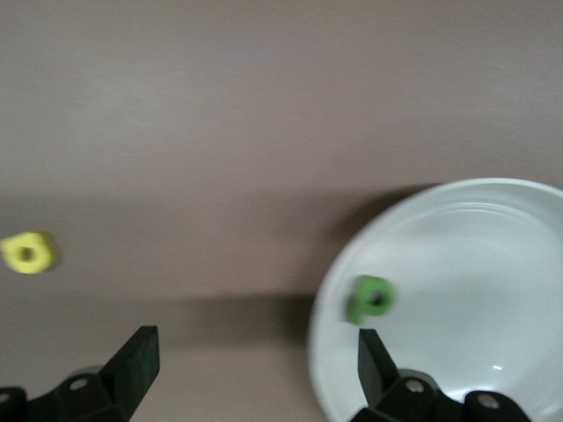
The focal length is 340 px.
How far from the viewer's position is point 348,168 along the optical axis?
8.25 inches

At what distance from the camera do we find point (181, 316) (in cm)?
22.8

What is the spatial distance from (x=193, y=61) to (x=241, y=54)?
0.029 m

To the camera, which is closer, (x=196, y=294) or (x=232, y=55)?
(x=232, y=55)

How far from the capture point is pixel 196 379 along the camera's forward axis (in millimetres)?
236

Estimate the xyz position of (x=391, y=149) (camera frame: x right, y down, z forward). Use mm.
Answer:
(65, -39, 207)

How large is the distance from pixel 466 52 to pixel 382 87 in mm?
53

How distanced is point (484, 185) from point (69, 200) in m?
0.251

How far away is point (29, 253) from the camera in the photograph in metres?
0.219

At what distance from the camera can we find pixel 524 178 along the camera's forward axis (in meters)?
0.210

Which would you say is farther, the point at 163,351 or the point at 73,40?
the point at 163,351

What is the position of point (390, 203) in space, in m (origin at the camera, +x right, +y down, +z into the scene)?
(0.067, -0.006, 0.213)

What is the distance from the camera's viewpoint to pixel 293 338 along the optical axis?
22.9cm

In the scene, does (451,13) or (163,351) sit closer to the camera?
(451,13)

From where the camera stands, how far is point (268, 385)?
0.236m

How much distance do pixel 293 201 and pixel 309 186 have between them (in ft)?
0.044

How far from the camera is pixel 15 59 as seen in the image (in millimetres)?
202

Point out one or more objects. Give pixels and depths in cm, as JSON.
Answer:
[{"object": "beige plate", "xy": [492, 264], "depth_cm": 21.3}]
